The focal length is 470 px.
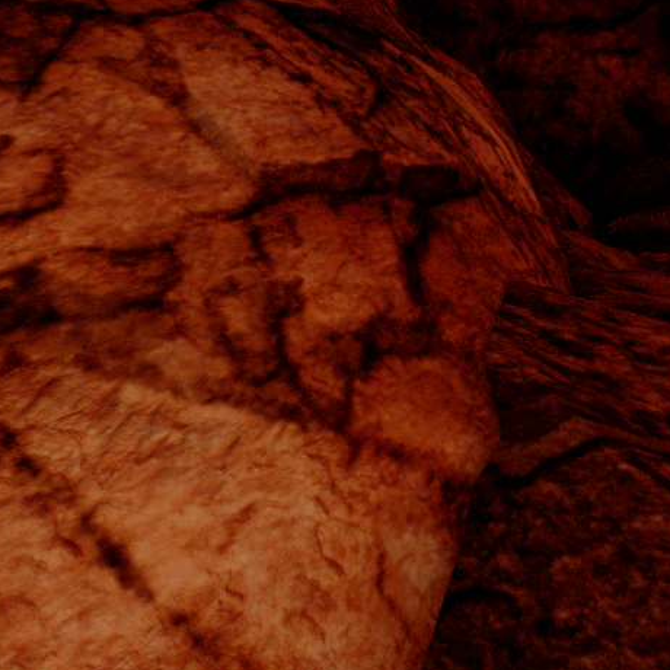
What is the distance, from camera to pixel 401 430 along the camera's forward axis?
2.08 meters

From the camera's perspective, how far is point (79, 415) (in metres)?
1.65

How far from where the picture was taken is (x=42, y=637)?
137 centimetres

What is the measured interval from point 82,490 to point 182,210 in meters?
1.34

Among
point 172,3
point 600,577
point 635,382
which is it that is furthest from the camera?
point 172,3

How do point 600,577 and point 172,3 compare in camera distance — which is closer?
point 600,577

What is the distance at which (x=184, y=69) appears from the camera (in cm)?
277

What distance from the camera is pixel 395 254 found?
2.60 m

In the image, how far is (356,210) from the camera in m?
2.66

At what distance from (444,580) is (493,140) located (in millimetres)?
4190

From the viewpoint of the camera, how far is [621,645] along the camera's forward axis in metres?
1.60

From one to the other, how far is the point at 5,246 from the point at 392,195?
2.10 metres

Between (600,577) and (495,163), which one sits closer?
(600,577)

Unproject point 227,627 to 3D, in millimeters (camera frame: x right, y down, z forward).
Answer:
(-364, 974, 1569)

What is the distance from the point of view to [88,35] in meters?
2.65

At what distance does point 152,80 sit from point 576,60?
953 cm

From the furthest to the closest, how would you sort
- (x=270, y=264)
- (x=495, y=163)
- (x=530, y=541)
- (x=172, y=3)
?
1. (x=495, y=163)
2. (x=172, y=3)
3. (x=270, y=264)
4. (x=530, y=541)

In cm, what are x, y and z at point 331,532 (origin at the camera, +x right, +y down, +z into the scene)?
(-2, 74, 180)

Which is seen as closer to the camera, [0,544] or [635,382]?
[0,544]

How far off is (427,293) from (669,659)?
5.49 ft

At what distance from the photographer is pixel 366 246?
2528 mm

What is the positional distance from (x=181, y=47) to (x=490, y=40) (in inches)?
359

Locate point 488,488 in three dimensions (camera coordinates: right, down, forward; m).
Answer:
(0.67, 0.68, 2.18)
